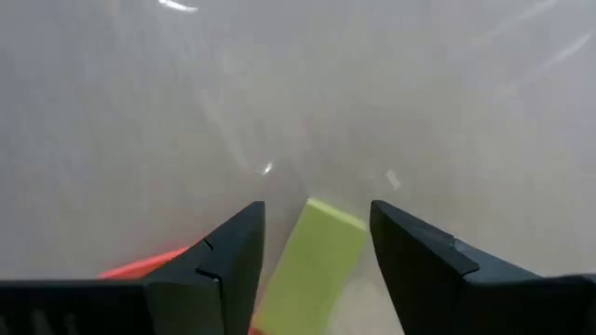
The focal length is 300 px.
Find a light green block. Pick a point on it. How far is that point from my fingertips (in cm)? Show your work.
Where the fingertips would meet: at (325, 216), depth ≈ 10.9 cm
Light green block: at (316, 265), depth ≈ 13.8 cm
Ahead = object depth - fingertip depth = 13.8 - 10.9 = 2.9 cm
Right of the fingertips ≈ -0.1 cm
Down from the fingertips ≈ 2.7 cm
Total distance = √(ahead² + right² + down²) = √(2.9² + (-0.1)² + 2.7²) = 4.0 cm
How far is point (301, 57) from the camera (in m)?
0.147
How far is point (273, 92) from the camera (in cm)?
14.7
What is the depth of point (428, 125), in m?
0.143
